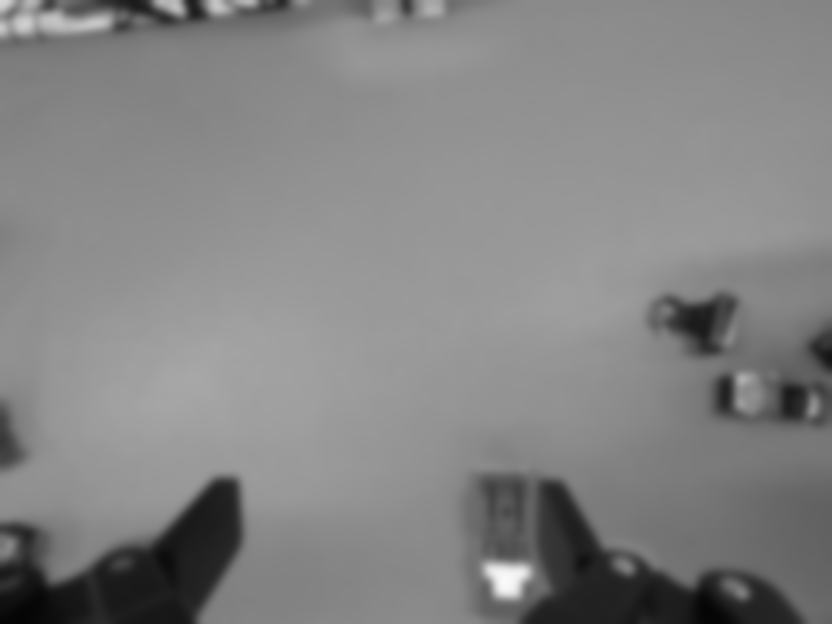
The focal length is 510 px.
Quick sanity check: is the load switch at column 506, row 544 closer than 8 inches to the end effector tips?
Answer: no
